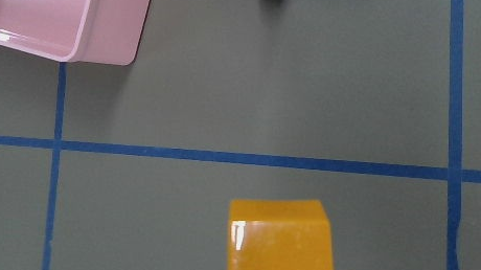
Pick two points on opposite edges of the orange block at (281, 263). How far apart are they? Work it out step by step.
Actual size ≈ 3.0 cm
Opposite edges: (228, 263), (331, 263)
Apparent size = 331 − 228 = 103 px
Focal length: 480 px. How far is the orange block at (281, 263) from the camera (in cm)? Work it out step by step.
Distance = focal length × actual size / apparent size = 480 × 3.0 / 103 = 14.0 cm
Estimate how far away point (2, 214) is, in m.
0.533
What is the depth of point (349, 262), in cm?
40.5
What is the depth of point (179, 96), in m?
0.477
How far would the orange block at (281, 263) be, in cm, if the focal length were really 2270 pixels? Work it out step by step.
Distance = focal length × actual size / apparent size = 2270 × 3.0 / 103 = 66.1 cm
